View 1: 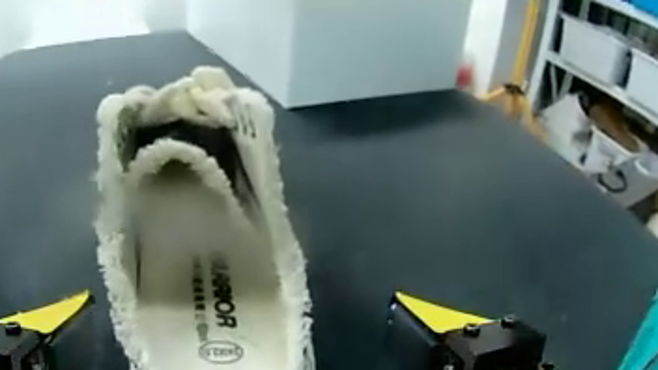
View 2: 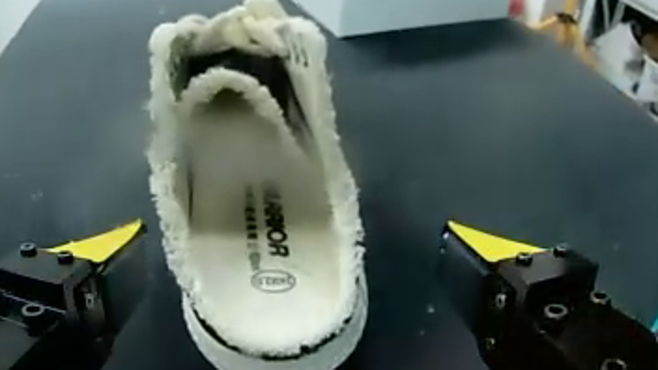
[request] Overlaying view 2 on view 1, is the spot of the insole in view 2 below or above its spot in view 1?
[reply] above
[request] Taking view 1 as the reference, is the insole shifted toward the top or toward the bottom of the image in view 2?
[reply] toward the top
